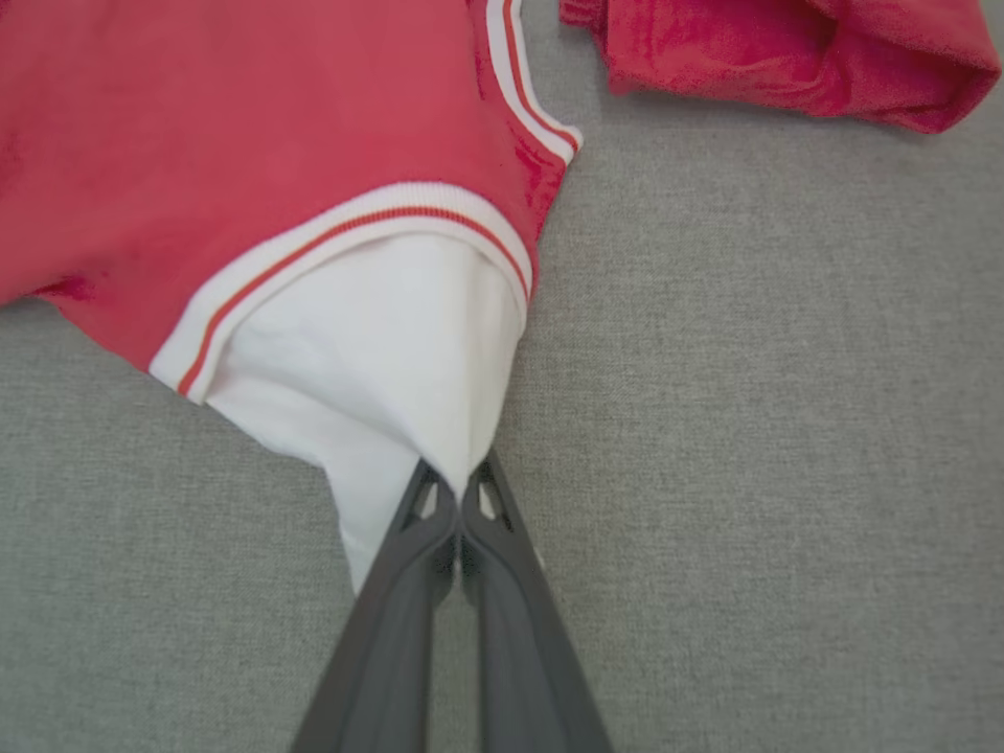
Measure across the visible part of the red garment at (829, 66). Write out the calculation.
Real span ≈ 13.1 cm
Edge pixels: (608, 66), (1000, 66)
Span in the image = 1000 − 608 = 392 px
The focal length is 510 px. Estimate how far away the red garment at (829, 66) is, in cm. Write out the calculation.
Distance from the camera = focal length × real span ÷ span in the image = 510 × 13.1 ÷ 392 = 17.0 cm
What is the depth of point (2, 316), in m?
0.193
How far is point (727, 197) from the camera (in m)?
0.187
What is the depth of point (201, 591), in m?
0.163
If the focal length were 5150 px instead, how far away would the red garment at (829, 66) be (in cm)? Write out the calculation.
Distance from the camera = focal length × real span ÷ span in the image = 5150 × 13.1 ÷ 392 = 172.1 cm
